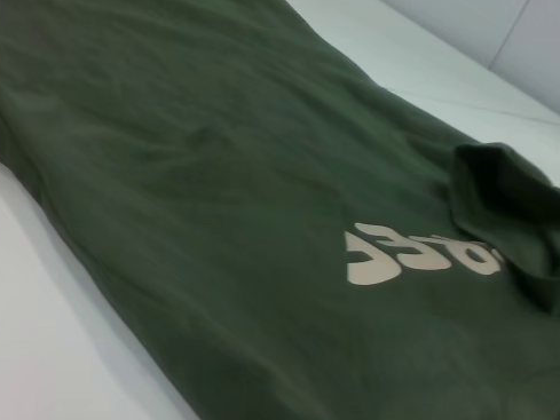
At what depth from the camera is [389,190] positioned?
18.44 inches

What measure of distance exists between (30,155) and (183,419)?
14.4 centimetres

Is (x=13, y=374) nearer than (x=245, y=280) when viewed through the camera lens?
Yes

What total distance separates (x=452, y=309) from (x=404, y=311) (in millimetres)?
36

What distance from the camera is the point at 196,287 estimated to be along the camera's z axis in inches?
10.58

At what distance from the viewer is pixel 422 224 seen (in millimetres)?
439

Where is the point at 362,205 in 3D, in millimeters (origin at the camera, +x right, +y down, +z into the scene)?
(50, -3, 427)

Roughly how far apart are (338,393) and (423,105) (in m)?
0.521

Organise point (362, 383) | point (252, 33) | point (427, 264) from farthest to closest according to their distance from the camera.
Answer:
point (252, 33)
point (427, 264)
point (362, 383)

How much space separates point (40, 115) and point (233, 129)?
131 millimetres

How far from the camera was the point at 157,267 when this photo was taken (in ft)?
0.883

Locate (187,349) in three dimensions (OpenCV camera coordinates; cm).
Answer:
(-3.1, 4.7, 23.4)

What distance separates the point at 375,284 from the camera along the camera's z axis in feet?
1.098

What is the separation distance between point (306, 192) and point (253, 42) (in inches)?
11.51

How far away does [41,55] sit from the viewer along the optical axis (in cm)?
42.2

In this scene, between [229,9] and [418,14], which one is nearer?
[229,9]

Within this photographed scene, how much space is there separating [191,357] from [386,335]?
0.331 ft

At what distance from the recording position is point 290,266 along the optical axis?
1.042ft

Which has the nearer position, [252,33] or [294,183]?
[294,183]

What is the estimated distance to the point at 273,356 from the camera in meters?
0.253

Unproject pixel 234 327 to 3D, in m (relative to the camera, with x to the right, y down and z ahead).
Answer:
(-0.017, 0.044, 0.257)

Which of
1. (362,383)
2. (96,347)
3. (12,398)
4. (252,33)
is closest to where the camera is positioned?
(12,398)

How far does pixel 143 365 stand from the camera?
23.1 cm
